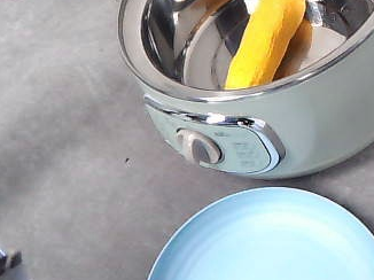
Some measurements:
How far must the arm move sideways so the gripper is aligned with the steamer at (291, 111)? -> The TCP must translate sideways to align with the steamer at (291, 111), by 2.3 in right.
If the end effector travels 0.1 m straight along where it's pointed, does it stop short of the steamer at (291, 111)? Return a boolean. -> true
